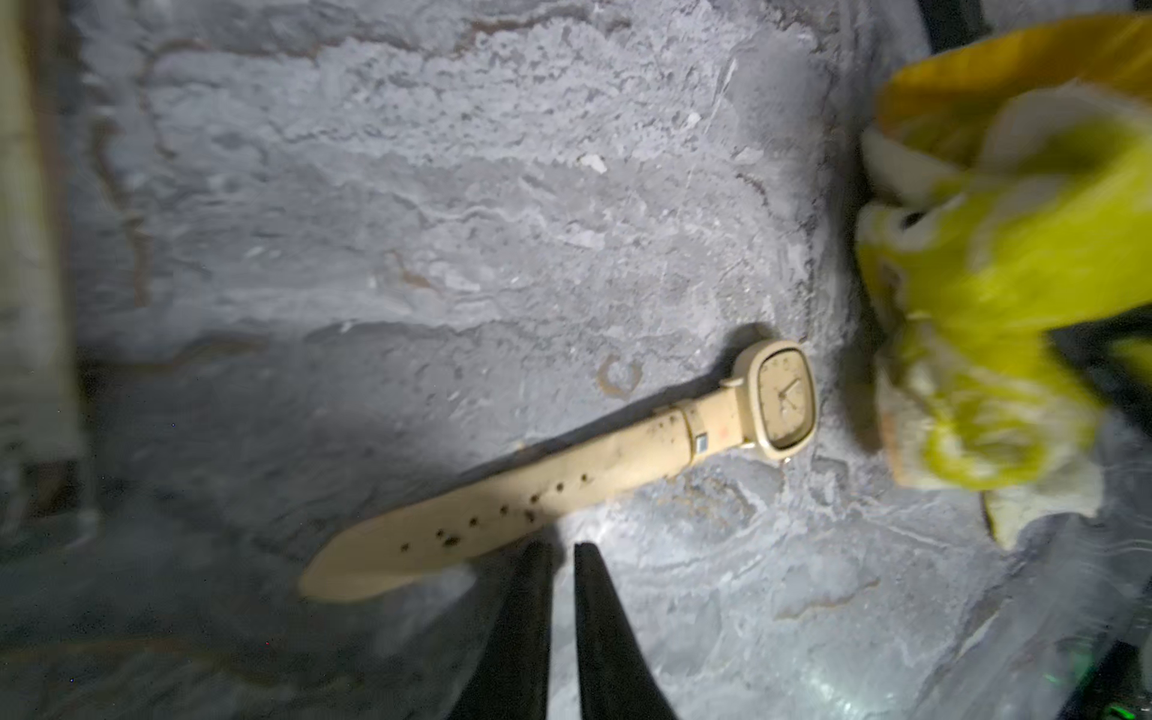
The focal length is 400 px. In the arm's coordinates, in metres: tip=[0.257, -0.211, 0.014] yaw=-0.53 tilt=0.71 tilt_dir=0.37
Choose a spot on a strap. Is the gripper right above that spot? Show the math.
Strap: pixel (499, 516)
Spot straight below the gripper: (553, 553)
Error right in the image ≈ -0.016 m
Error up in the image ≈ 0.013 m
Image right, in the arm's axes = (cos(yaw), sin(yaw)) = (cos(-0.53), sin(-0.53)) = (0.863, -0.506)
Image up, in the arm's axes = (-sin(yaw), cos(yaw)) = (0.506, 0.863)
Move = error right × image right + error up × image up = -0.016 × (0.863, -0.506) + 0.013 × (0.506, 0.863) = (-0.007, 0.019) m
Target = tip + move = (0.257, -0.211) + (-0.007, 0.019) = (0.250, -0.192) m
Distance to move = √((-0.007)² + 0.019²) = 0.02025 m
Lined up (within 0.02 m)? 0.02025 ≥ 0.02, so no
